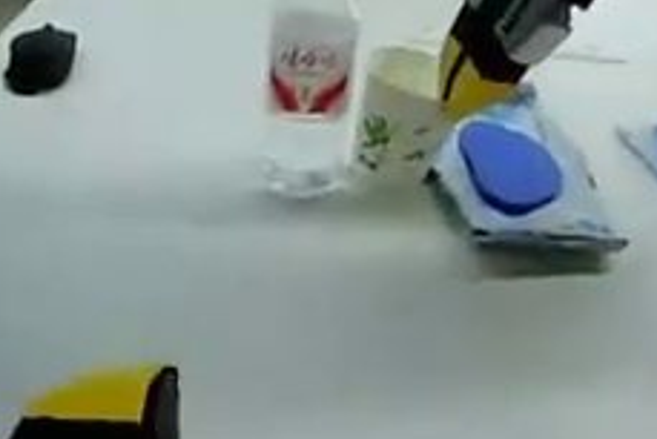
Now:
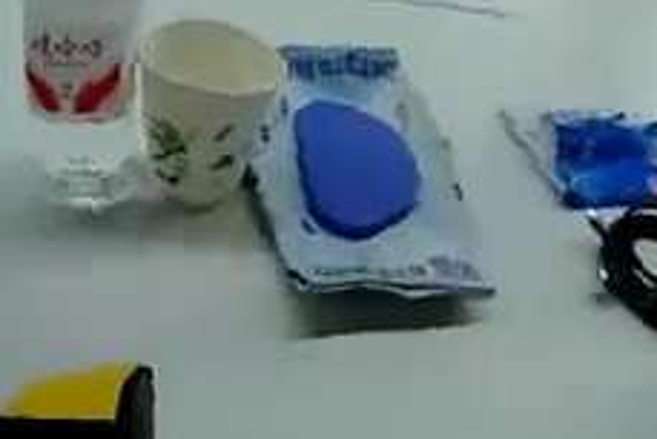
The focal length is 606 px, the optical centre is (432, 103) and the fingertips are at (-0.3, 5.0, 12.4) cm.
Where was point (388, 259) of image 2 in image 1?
[545, 224]
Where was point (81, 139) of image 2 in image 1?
[301, 140]
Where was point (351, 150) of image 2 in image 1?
[505, 154]
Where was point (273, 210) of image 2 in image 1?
[455, 192]
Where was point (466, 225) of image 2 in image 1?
[601, 204]
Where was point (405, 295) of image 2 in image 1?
[561, 244]
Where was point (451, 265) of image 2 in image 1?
[594, 226]
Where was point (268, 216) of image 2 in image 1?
[450, 196]
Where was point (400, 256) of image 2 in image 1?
[554, 222]
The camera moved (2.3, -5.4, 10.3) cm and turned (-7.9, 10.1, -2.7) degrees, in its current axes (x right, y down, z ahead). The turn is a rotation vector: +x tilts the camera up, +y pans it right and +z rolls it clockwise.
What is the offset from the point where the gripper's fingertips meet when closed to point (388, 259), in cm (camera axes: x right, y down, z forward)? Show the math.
Match in image 1: (545, 224)
Lens distortion: small
Corrected for the turn = (545, 224) rotated by (7.9, -10.1, 2.7) degrees = (432, 140)
Disparity in y = 140 − 259 = -119 px
Pixels from centre = 140 − 103 = 37 px
Depth = (focal length × move down − pixels from centre × move ahead) ÷ disparity = (606 × (-5.4) − 37 × 10.3) ÷ (-119) = (-3272.4 − 381.1) ÷ (-119) = -3653.5 ÷ (-119) = 30.7 cm
Right of the camera ≈ -2.3 cm
Down from the camera ≈ 8.1 cm
Offset = (right, down, depth) − fingertips = (-2.3, 8.1, 30.7) − (-0.3, 5.0, 12.4) = (-2.0, 3.1, 18.3) cm
Between the fingers? no
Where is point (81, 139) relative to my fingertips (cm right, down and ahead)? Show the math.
Match in image 1: (301, 140)
Lens distortion: too large to triangulate
Estimated depth ≈ 24.2 cm
Right of the camera ≈ -15.9 cm
Down from the camera ≈ 1.6 cm
Offset = (right, down, depth) − fingertips = (-15.9, 1.6, 24.2) − (-0.3, 5.0, 12.4) = (-15.6, -3.4, 11.8) cm
Between the fingers? no
